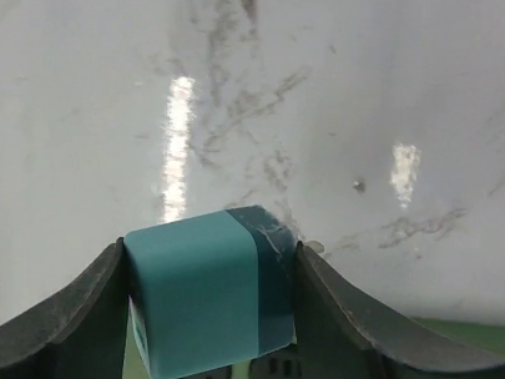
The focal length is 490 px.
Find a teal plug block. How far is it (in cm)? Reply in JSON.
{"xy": [212, 274], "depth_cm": 12.7}
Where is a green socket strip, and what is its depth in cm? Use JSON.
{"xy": [503, 340], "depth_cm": 21.4}
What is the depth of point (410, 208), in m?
0.22
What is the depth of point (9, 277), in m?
0.29
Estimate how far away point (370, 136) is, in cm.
21.4
